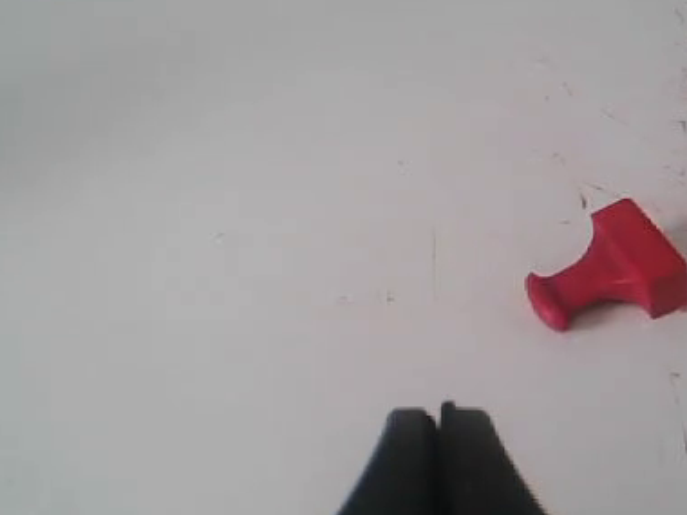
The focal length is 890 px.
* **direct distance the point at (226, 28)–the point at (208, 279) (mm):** 234
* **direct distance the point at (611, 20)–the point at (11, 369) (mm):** 340
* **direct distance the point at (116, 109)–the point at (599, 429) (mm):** 327
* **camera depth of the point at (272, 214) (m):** 0.398
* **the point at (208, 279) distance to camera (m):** 0.371
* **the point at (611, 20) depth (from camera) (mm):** 470
